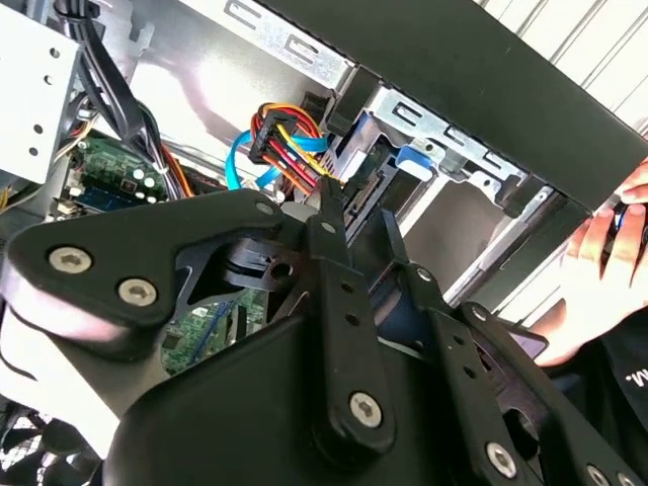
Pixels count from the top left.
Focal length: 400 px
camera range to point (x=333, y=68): 14.3 cm
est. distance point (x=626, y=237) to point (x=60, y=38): 44.0 cm
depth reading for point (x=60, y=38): 13.5 cm
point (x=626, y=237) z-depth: 36.5 cm
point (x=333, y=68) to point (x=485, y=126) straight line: 6.4 cm
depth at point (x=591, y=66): 32.6 cm
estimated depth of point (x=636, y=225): 36.3 cm
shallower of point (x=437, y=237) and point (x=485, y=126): point (x=485, y=126)
